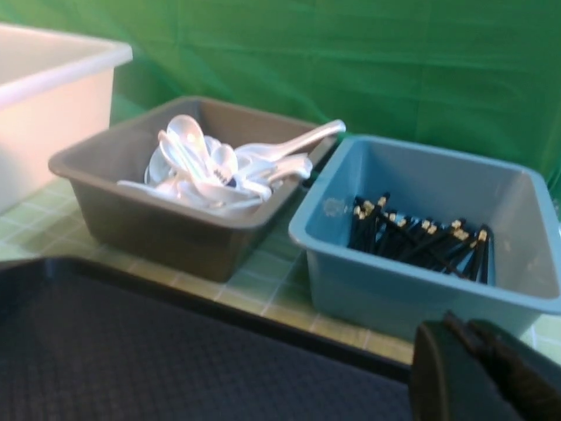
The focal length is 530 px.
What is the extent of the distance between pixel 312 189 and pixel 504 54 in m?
0.224

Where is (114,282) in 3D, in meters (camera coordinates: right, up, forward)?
(-0.142, -0.062, 0.446)

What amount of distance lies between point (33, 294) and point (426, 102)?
0.424 metres

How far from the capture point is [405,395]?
0.382 meters

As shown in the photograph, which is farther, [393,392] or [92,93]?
[92,93]

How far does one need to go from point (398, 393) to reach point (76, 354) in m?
0.233

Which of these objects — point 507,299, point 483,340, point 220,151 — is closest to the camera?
point 483,340

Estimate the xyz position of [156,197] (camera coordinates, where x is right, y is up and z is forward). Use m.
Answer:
(-0.100, 0.010, 0.424)

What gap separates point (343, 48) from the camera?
559mm

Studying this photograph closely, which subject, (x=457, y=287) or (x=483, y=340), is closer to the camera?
(x=483, y=340)

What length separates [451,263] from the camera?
0.492m

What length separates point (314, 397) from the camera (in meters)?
0.368

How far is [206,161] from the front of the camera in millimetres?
516

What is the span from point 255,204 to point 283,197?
0.030 m

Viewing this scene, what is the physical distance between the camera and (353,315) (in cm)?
44.2

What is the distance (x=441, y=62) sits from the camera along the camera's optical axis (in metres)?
0.535

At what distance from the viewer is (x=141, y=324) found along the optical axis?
410 millimetres

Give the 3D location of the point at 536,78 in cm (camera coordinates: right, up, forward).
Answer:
(23.5, 12.2, 50.7)

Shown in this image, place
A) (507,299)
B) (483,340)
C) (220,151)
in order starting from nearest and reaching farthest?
(483,340), (507,299), (220,151)

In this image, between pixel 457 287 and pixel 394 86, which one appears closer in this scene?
pixel 457 287

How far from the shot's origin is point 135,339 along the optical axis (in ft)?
1.293

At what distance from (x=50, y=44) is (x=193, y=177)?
28.8cm

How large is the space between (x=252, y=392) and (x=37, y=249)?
0.258 m
